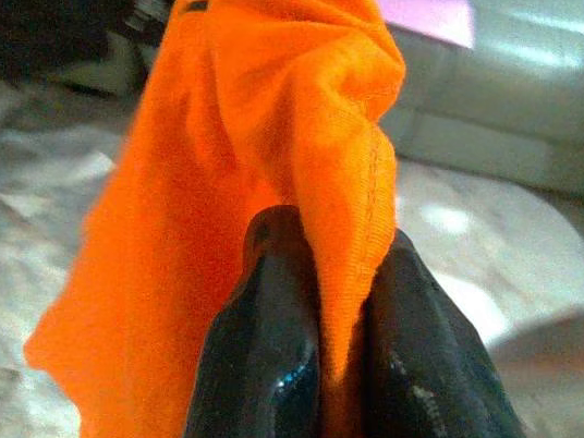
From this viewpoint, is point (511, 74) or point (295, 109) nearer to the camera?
point (295, 109)

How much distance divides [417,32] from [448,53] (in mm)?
84

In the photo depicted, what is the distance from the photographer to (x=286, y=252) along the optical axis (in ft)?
0.216

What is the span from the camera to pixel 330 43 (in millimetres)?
93

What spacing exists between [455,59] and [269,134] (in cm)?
96.9

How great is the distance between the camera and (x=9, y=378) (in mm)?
802

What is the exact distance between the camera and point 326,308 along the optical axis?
0.201ft

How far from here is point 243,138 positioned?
10.0 cm

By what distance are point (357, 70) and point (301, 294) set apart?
5.2 cm

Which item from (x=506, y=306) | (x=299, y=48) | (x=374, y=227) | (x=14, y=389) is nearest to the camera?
(x=374, y=227)

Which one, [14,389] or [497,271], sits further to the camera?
[497,271]

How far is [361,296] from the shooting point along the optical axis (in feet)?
0.204

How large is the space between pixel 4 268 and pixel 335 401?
1045 millimetres

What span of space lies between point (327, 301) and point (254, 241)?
0.017m

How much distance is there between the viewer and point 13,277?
903 mm

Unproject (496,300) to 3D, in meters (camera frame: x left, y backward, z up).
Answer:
(-0.470, -1.006, -0.186)

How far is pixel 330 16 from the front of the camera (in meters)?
0.103

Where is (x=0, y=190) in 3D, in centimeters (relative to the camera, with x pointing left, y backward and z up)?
(68.3, -102.2, 6.8)

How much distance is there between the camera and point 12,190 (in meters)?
1.026

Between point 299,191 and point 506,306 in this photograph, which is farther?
point 506,306

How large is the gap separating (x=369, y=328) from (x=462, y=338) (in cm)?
1.2

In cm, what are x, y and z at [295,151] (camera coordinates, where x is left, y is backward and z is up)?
(-0.1, -7.4, 1.1)

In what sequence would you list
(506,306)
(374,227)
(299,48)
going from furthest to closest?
1. (506,306)
2. (299,48)
3. (374,227)
